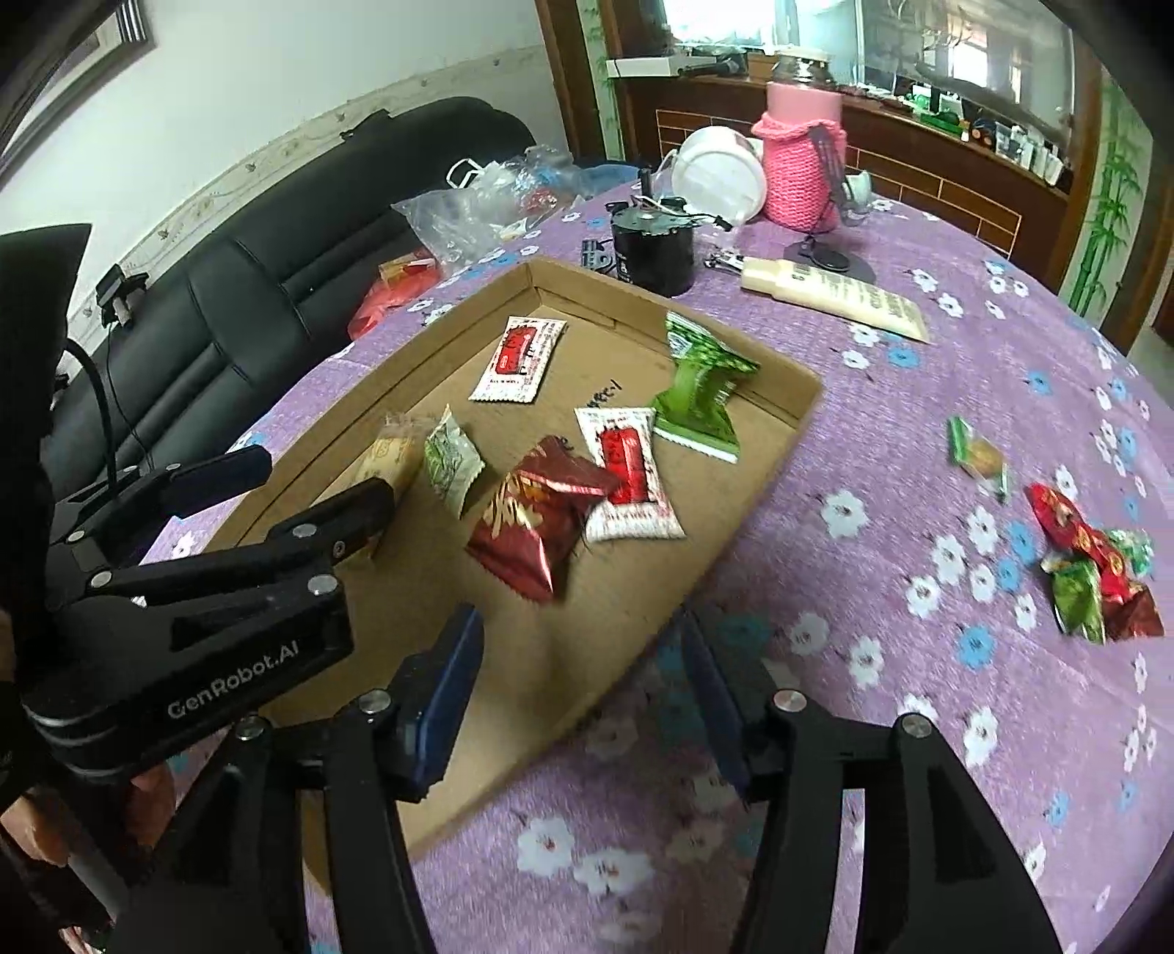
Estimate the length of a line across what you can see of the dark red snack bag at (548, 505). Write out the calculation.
Physical span ≈ 5.9 cm
Opposite edges: (502, 580), (578, 457)
Apparent span = √((578 − 502)² + (580 − 457)²) = 145 px
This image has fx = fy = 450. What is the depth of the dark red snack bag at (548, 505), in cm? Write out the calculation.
Distance from the camera = focal length × physical span ÷ apparent span = 450 × 5.9 ÷ 145 = 18.3 cm
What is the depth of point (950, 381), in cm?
21.4
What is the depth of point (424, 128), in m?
0.859
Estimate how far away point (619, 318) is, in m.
0.246
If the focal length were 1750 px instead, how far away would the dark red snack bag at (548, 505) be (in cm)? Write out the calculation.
Distance from the camera = focal length × physical span ÷ apparent span = 1750 × 5.9 ÷ 145 = 71.2 cm
